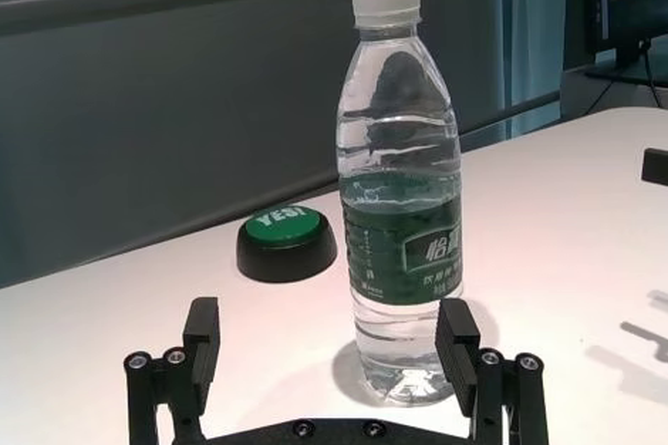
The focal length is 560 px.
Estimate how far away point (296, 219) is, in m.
0.47
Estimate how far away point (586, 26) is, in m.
0.97
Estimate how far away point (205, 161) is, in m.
1.07
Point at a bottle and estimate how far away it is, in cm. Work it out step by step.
Location: (397, 135)
Edges: (340, 194), (460, 192)
Span in the image = √((460 − 340)² + (194 − 192)²) = 120 px
Actual span ≈ 6.1 cm
Depth = focal length × actual span ÷ span in the image = 560 × 6.1 ÷ 120 = 28.5 cm
